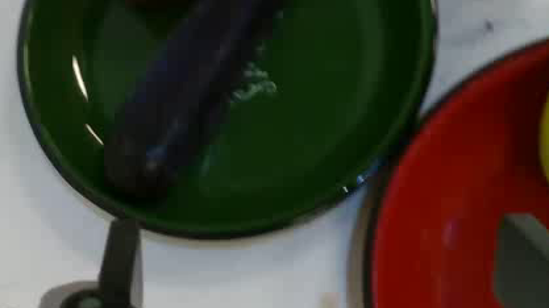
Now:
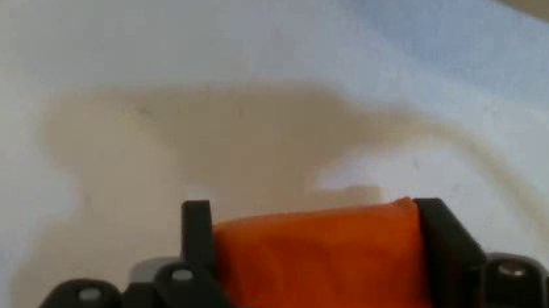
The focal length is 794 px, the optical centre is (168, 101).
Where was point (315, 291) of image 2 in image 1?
out of view
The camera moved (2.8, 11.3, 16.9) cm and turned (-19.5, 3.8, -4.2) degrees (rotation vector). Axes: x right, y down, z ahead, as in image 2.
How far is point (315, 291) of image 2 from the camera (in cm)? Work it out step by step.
In image 1: out of view, so can't triangulate
Depth by eye ≈ 16.2 cm
